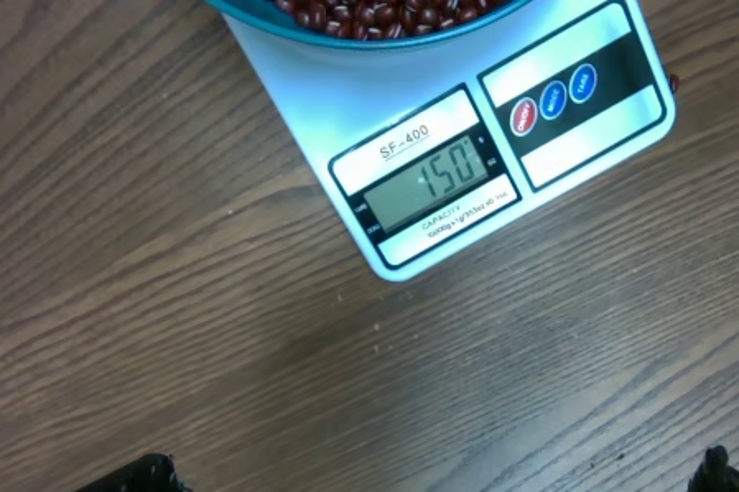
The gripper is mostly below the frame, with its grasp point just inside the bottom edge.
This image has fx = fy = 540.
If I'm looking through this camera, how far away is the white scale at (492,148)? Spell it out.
Twenty-three centimetres
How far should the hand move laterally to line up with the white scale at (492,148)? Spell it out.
Two centimetres to the right
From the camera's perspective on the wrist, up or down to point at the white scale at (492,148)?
Up
